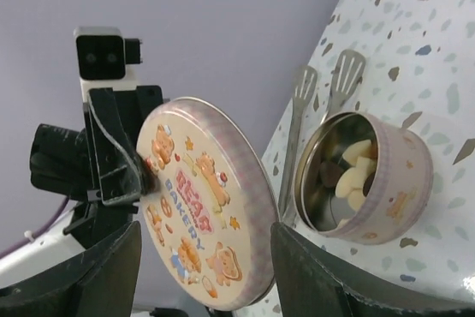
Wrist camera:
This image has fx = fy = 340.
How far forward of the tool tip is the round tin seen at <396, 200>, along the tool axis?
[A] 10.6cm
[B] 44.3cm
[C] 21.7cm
A
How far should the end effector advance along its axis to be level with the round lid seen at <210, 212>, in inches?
0.8in
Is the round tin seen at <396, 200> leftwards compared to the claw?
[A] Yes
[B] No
B
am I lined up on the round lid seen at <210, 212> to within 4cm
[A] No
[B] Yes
B
